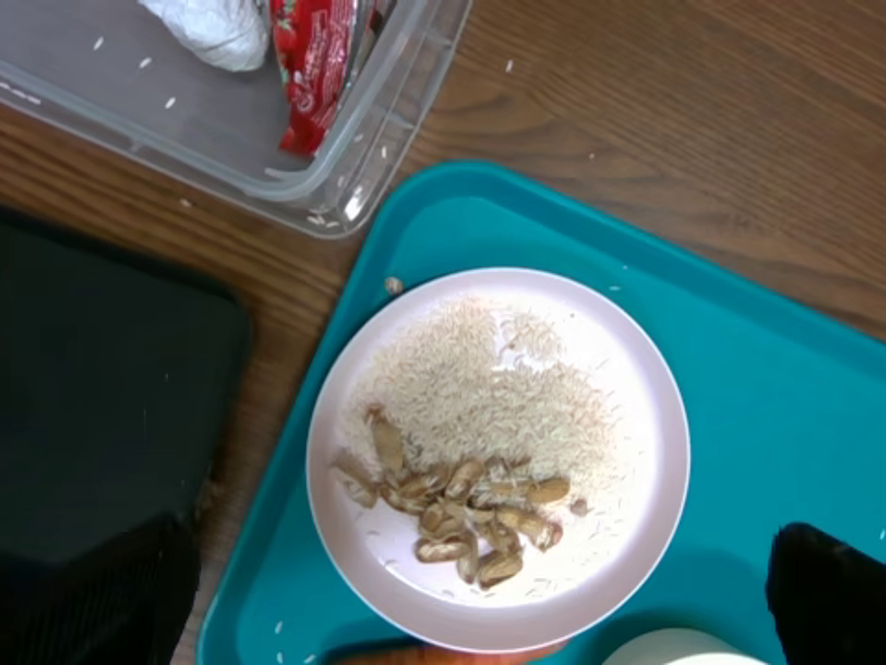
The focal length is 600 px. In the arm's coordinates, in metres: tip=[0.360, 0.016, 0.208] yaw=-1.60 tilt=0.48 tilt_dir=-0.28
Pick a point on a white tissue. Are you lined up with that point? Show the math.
White tissue: pixel (218, 28)
Where the gripper would land: (431, 404)
Error right in the picture ≈ -0.092 m
Error up in the picture ≈ 0.162 m
Picture right, in the arm's axes = (cos(yaw), sin(yaw)) = (cos(-1.60), sin(-1.60)) = (-0.029, -1.000)
Picture up, in the arm's axes = (-sin(yaw), cos(yaw)) = (1.000, -0.029)
Move = error right * picture right + error up * picture up = -0.092 * (-0.029, -1.000) + 0.162 * (1.000, -0.029) = (0.165, 0.087) m
Goal = tip + move = (0.360, 0.016) + (0.165, 0.087) = (0.525, 0.103) m
Length of the move = sqrt(0.165^2 + 0.087^2) = 0.187 m
Lined up (within 0.02 m)? 0.187 >= 0.02, so no
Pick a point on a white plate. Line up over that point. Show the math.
White plate: pixel (466, 621)
Where the gripper would land: (431, 404)
Error right in the picture ≈ 0.018 m
Error up in the picture ≈ -0.108 m
Picture right, in the arm's axes = (cos(yaw), sin(yaw)) = (cos(-1.60), sin(-1.60)) = (-0.029, -1.000)
Picture up, in the arm's axes = (-sin(yaw), cos(yaw)) = (1.000, -0.029)
Move = error right * picture right + error up * picture up = 0.018 * (-0.029, -1.000) + (-0.108) * (1.000, -0.029) = (-0.109, -0.015) m
Goal = tip + move = (0.360, 0.016) + (-0.109, -0.015) = (0.251, 0.001) m
Length of the move = sqrt((-0.109)^2 + (-0.015)^2) = 0.110 m
Lined up before the move (within 0.02 m)? 0.110 >= 0.02, so no
